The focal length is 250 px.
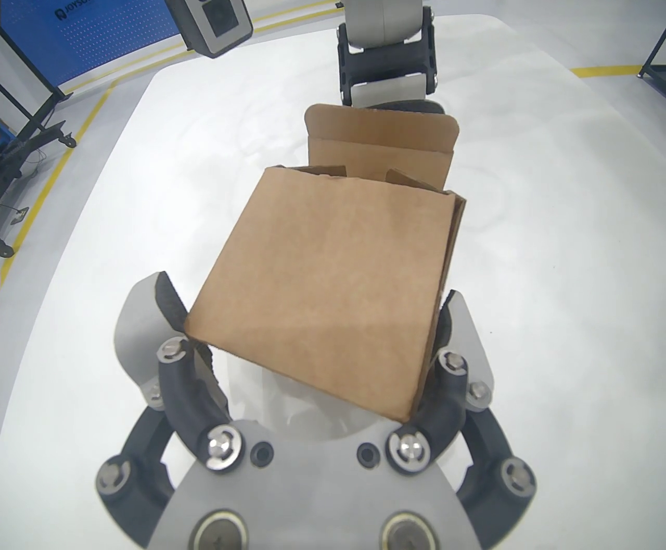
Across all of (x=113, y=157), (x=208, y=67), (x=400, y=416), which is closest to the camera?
(x=400, y=416)

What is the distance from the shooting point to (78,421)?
0.153 meters

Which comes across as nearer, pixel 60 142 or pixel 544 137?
pixel 544 137

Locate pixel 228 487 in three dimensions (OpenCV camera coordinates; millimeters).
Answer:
(-19, 45, 51)

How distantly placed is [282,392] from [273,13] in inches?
121.18

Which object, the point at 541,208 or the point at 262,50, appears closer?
the point at 541,208

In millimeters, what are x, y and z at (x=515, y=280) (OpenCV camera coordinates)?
(132, 1, 161)

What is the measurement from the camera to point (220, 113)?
12.17 inches

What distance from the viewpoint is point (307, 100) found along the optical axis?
29.4 cm

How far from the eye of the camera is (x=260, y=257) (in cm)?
9.1

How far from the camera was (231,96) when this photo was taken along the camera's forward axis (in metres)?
0.327

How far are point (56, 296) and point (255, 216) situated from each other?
9.36 inches

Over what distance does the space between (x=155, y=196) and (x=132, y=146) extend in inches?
4.83

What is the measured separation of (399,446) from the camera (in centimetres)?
5.7

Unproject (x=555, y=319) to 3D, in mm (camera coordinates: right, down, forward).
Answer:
(147, 24, 146)

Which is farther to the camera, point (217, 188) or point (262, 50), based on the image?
point (262, 50)

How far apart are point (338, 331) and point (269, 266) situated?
0.108 feet

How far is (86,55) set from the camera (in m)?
2.054

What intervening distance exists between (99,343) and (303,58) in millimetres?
435

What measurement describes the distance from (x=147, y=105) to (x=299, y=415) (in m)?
0.470

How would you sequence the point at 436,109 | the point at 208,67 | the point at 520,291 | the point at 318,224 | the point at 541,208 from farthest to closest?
the point at 208,67 → the point at 541,208 → the point at 520,291 → the point at 436,109 → the point at 318,224

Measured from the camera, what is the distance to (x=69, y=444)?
14.6 centimetres

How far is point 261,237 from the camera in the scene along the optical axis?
0.094 meters
